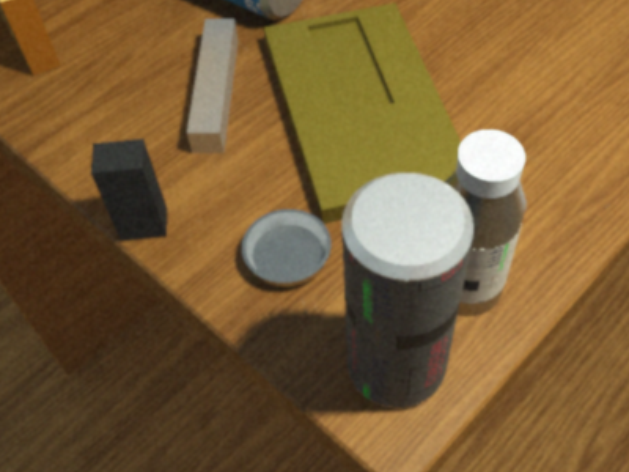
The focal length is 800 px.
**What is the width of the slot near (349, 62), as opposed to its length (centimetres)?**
4

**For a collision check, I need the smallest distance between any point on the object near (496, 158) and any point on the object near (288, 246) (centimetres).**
6

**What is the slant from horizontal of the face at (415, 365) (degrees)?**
90

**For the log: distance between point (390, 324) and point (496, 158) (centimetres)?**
9

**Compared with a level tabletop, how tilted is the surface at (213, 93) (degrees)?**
0

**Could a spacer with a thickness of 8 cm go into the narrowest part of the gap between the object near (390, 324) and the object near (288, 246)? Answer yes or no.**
no

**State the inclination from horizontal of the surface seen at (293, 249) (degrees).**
0

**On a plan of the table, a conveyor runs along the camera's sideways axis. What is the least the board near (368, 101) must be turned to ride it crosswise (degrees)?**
10

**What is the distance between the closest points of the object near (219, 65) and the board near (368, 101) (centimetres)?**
2

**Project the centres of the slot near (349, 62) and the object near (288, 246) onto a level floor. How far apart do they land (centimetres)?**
15

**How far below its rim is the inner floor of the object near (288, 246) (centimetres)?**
1

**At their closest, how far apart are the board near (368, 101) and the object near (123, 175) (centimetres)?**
9

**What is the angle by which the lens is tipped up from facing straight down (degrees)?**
35

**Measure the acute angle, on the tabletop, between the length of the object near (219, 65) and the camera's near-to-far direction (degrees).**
6

